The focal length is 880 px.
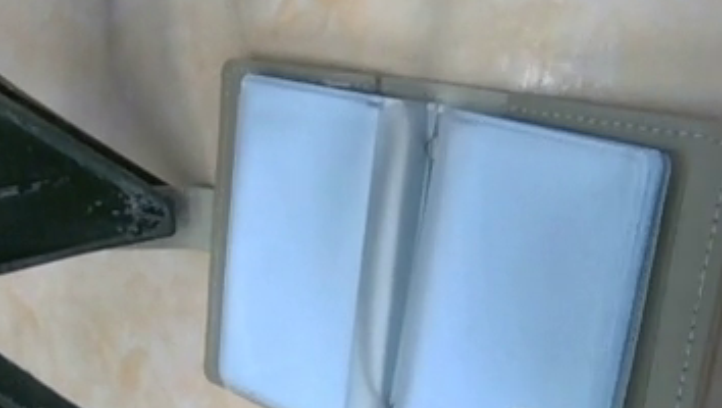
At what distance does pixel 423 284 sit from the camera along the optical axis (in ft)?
0.730

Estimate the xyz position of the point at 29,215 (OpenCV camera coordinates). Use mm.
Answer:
(-102, 3, 265)

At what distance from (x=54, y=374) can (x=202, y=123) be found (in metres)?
0.148

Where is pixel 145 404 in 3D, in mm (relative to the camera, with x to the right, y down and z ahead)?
(-81, 76, 322)

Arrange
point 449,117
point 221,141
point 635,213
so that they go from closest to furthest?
point 635,213, point 449,117, point 221,141

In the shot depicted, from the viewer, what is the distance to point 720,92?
186 millimetres

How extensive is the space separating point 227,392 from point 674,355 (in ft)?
0.495

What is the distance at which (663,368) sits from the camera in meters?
0.195

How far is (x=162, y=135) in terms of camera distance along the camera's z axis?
30.4cm

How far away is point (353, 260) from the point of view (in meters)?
0.237

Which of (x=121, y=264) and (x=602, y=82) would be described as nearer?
(x=602, y=82)

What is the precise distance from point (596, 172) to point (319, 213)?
3.15 inches

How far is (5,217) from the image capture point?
26.3 cm

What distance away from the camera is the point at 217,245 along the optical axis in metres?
0.265

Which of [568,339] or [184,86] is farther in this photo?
[184,86]

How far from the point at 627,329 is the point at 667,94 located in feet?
0.164

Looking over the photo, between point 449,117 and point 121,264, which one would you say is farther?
point 121,264

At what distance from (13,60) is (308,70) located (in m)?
0.174

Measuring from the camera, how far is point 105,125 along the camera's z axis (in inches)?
12.81

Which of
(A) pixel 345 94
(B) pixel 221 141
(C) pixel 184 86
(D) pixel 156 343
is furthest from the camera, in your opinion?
(D) pixel 156 343

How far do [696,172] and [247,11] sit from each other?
14.3 centimetres

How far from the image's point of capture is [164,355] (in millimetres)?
312

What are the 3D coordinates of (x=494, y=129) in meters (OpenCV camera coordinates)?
(0.030, -0.016, 0.207)
